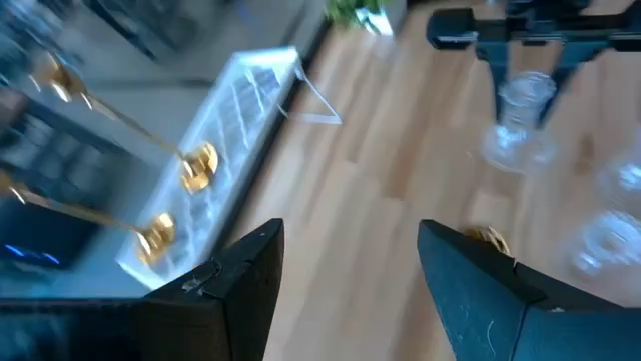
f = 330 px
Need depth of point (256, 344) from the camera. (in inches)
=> I'd say 3.1 in.
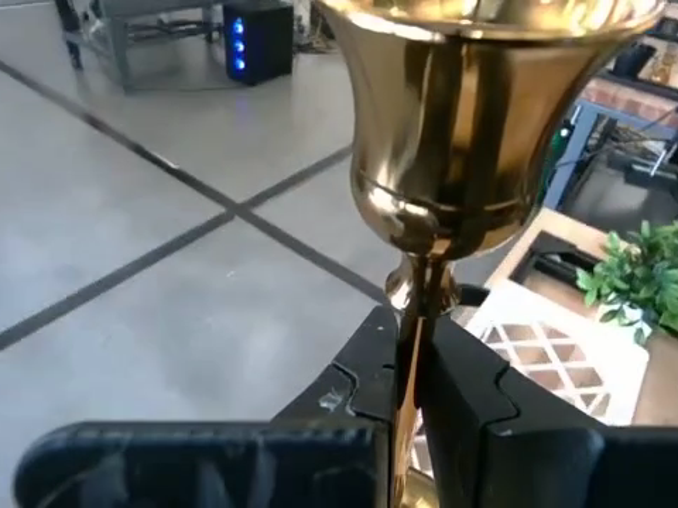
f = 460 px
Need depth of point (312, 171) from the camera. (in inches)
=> I'd say 99.1 in.
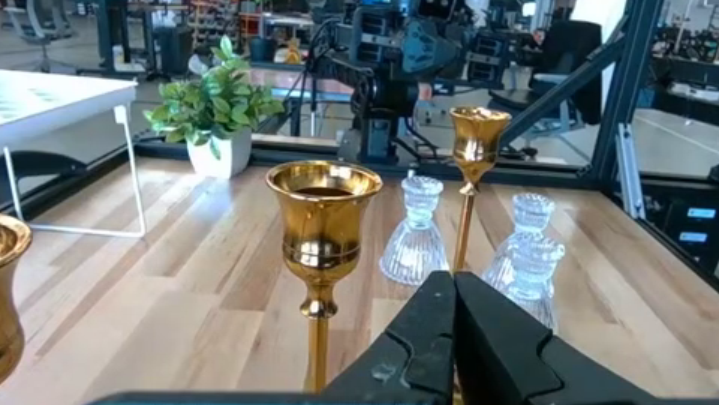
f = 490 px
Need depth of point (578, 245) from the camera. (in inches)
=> I'd say 20.4 in.
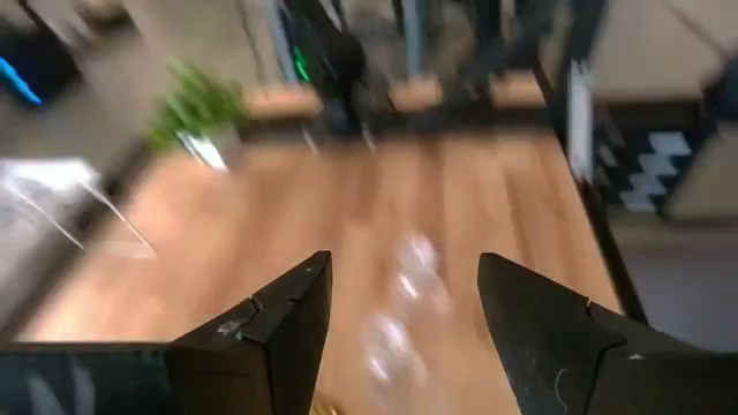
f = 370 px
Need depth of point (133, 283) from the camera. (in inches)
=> I'd say 19.8 in.
